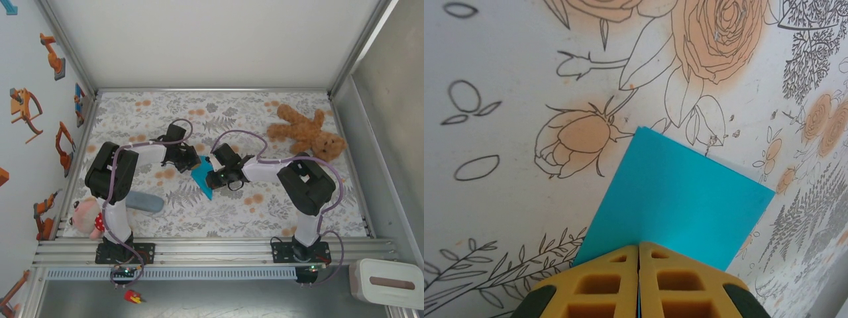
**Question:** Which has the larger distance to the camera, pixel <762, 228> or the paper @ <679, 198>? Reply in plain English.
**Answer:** That would be pixel <762, 228>.

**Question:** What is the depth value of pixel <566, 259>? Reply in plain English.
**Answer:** Approximately 0.075 m.

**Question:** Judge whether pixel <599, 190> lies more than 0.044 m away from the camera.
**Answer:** Yes

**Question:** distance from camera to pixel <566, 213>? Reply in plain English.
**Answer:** Estimated at 0.069 m.

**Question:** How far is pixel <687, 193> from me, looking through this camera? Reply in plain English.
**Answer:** That's 0.096 m.

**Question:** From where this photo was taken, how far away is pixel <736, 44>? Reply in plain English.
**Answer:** 0.082 m or so.

